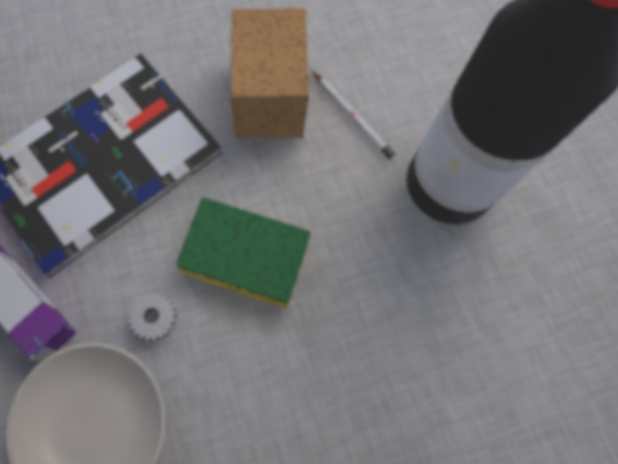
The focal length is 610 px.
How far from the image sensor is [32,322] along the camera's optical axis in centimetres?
51.4

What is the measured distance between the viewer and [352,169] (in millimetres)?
621

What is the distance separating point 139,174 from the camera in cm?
58.6

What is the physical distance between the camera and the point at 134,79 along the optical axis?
61.5 centimetres

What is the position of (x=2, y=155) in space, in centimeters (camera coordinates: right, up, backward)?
(-30.7, 7.6, -58.1)

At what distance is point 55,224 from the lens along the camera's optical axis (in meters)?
0.565

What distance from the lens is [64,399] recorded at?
533mm

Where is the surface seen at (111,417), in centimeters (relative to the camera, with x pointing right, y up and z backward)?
(-17.3, -16.1, -53.2)

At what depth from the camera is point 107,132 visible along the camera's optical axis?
0.596m

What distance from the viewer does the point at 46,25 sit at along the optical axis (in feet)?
2.114

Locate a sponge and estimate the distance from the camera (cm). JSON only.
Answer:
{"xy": [243, 252], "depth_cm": 55.6}

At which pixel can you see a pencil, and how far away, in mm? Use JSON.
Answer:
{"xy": [355, 116], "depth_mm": 628}
